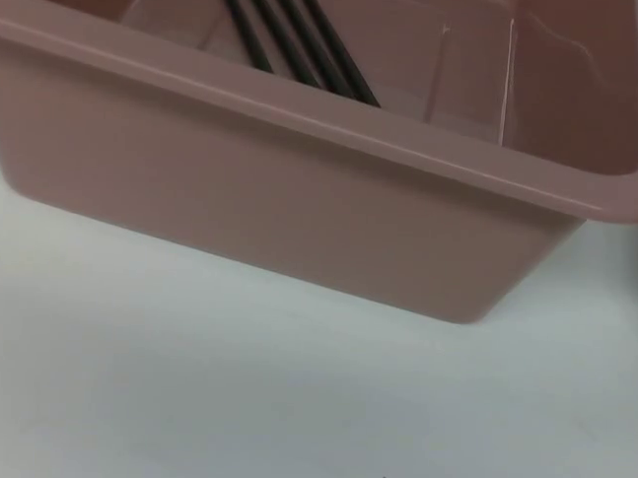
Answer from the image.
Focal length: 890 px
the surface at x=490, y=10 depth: 46.0 cm.
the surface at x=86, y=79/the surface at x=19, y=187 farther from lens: The surface at x=19, y=187.
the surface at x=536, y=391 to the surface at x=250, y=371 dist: 9.3 cm.
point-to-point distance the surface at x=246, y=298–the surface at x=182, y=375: 3.7 cm.
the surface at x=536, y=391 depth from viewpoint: 28.3 cm.
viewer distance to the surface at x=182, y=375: 25.9 cm.
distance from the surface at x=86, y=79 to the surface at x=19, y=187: 7.3 cm.
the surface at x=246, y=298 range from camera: 28.6 cm.
